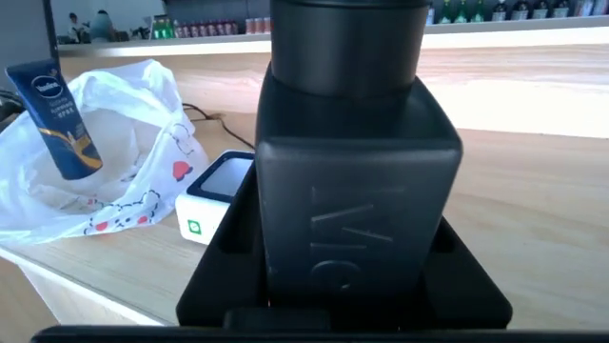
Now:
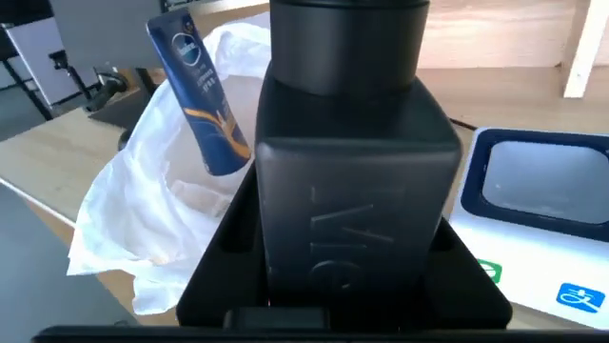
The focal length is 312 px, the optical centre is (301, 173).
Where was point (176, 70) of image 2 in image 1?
[33, 101]
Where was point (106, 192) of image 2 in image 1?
out of view
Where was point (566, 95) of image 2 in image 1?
hidden
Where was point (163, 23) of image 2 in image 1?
[25, 68]
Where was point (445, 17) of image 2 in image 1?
hidden
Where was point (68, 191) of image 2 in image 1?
out of view
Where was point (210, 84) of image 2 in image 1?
[68, 112]
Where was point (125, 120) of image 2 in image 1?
hidden
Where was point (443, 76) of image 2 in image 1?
hidden
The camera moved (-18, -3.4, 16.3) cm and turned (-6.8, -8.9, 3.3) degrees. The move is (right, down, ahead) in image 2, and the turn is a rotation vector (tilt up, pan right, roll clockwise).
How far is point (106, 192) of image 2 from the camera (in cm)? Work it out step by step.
In image 1: out of view, so can't triangulate
Depth by eye ~ 25.1 cm
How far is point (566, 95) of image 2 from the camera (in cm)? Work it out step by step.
In image 1: hidden, so can't triangulate
Depth by eye ~ 37.0 cm
